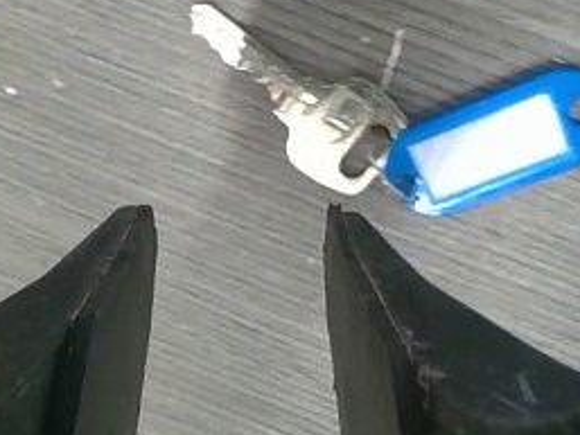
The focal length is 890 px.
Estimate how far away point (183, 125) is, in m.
0.197
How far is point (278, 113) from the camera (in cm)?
19.2
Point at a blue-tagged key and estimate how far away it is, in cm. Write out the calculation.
Location: (545, 125)
Opposite edges: (482, 98), (519, 187)
Span in pixels = √((519 − 482)² + (187 − 98)²) = 96 px
Actual span ≈ 2.0 cm
Distance = focal length × actual span ÷ span in pixels = 890 × 2.0 ÷ 96 = 18.5 cm
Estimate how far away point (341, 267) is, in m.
0.120
